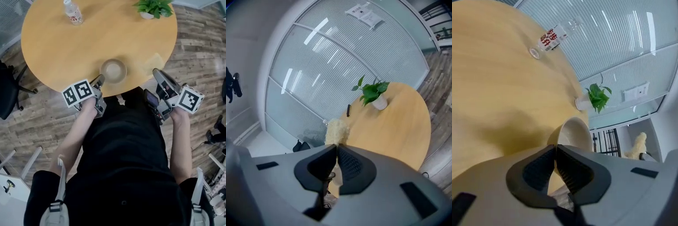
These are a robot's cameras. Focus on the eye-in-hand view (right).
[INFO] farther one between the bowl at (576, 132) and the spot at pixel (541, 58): the spot at pixel (541, 58)
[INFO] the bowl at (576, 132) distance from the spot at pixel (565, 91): 12.2 in
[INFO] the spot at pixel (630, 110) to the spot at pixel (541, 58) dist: 73.9 in
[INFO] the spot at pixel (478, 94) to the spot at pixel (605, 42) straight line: 39.4 in
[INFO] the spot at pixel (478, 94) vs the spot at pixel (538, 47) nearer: the spot at pixel (478, 94)
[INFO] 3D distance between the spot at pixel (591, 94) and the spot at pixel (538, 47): 13.3 in
